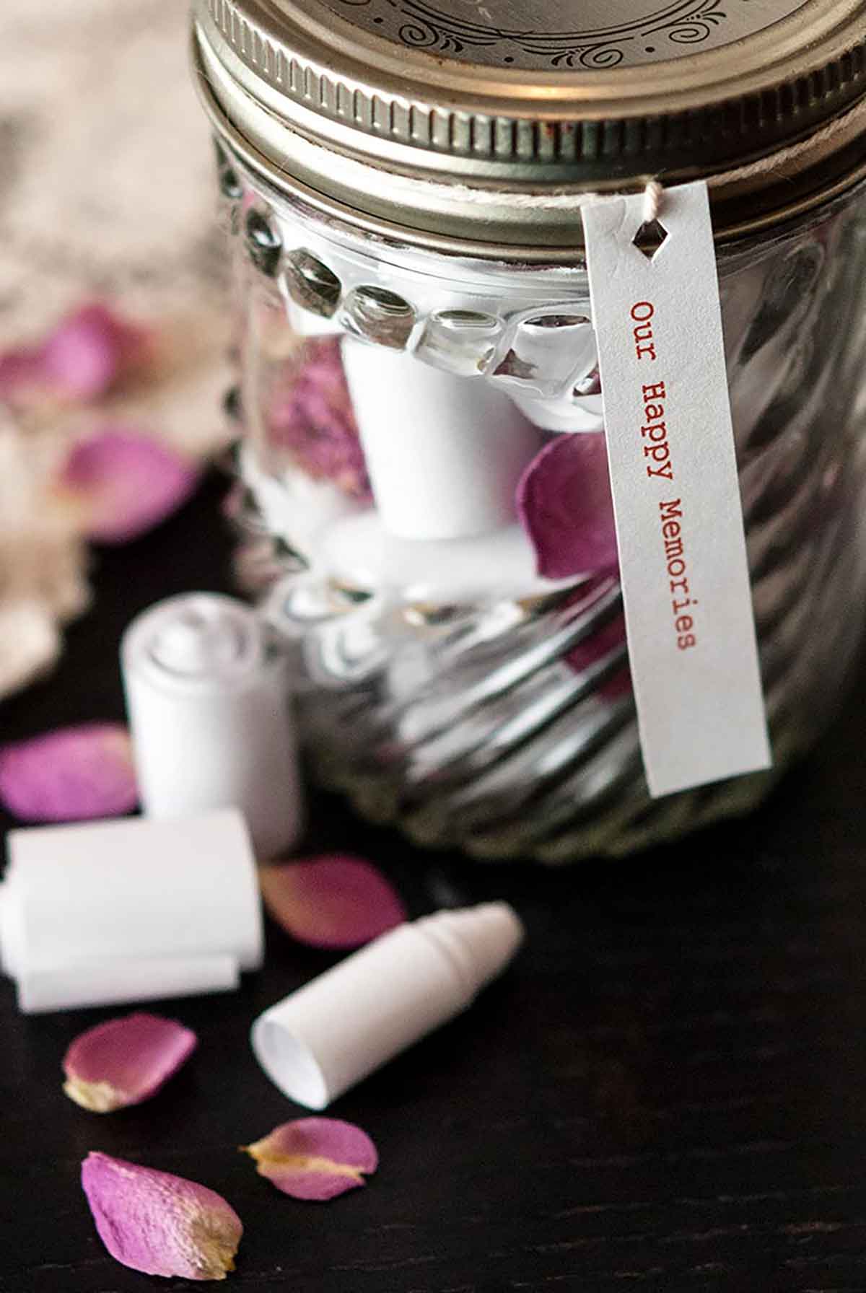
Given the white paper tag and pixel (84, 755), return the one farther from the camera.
Pixel (84, 755)
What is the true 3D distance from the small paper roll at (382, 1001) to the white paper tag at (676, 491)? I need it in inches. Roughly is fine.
3 inches
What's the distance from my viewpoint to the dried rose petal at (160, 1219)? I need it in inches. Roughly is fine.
13 inches
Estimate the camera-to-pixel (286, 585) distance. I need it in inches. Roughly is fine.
14 inches
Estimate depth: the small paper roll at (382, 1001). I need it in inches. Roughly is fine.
13 inches
